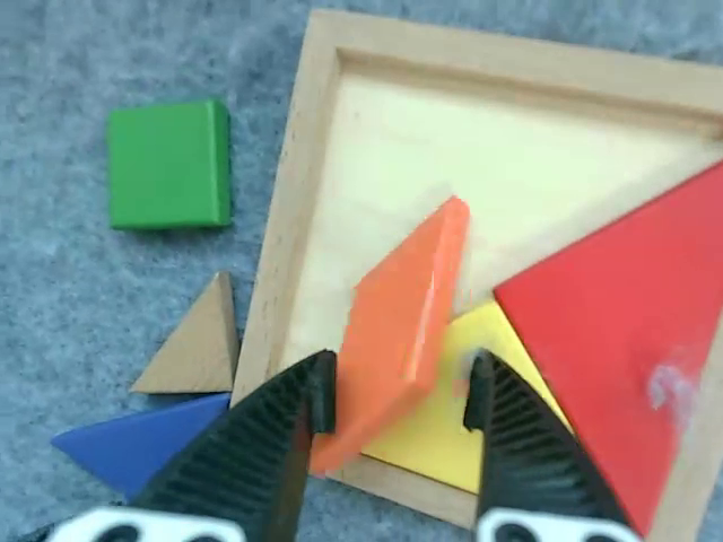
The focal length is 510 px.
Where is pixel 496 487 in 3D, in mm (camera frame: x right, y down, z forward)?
(20, 35, 82)

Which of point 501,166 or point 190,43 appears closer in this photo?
point 501,166

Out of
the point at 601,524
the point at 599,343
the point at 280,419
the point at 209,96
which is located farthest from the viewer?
the point at 209,96

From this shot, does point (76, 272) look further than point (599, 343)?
Yes

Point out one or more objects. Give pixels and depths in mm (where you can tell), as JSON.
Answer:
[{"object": "orange parallelogram", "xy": [402, 321]}, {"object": "yellow triangle", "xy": [435, 446], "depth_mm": 128}, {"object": "square wooden tray", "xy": [327, 123], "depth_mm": 135}, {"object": "red triangle", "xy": [609, 361], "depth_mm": 118}]

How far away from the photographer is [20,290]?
0.549 ft

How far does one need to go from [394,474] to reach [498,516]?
59 mm

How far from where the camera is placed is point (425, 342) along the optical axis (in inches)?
4.06

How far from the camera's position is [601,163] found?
0.12 m

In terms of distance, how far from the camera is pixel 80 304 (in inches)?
6.38

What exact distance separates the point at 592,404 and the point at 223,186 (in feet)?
0.36

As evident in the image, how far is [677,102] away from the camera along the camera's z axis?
0.11m

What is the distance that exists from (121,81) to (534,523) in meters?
0.16

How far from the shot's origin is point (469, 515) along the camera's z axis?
12.7cm

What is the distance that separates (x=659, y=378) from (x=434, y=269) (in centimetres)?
5.8

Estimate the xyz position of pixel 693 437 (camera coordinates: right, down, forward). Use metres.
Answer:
(0.072, 0.037, 0.115)

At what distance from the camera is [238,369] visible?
14.1 cm

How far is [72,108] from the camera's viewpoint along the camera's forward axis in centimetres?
15.9
